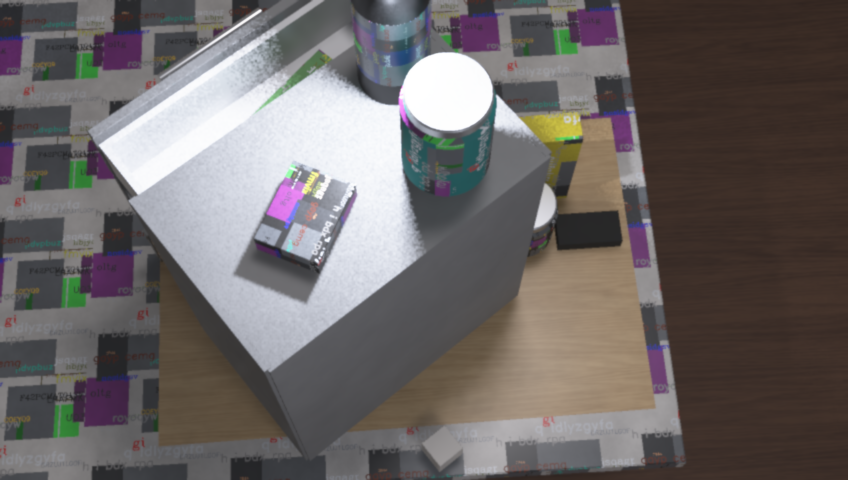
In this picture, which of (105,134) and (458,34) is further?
(458,34)

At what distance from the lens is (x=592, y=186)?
1.611 m

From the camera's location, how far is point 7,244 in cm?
157.6

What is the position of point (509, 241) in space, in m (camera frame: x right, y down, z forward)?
(0.097, 0.002, 1.302)

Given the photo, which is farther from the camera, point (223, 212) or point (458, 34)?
point (458, 34)

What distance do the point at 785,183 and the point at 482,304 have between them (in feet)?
4.189

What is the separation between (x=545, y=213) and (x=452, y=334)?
0.199 m

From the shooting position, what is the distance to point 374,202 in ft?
3.734

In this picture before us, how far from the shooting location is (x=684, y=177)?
249.5cm

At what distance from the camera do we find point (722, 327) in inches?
93.21

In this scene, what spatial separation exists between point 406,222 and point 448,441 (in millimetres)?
413

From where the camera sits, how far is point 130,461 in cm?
146.5

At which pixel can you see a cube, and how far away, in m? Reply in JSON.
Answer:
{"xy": [442, 448], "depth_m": 1.435}

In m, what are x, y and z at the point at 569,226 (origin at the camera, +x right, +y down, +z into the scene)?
(0.199, -0.018, 1.565)

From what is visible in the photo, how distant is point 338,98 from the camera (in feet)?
3.877

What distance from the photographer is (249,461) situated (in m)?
1.466

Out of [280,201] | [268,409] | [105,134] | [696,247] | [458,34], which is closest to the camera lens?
[280,201]

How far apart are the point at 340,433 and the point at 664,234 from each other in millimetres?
1189
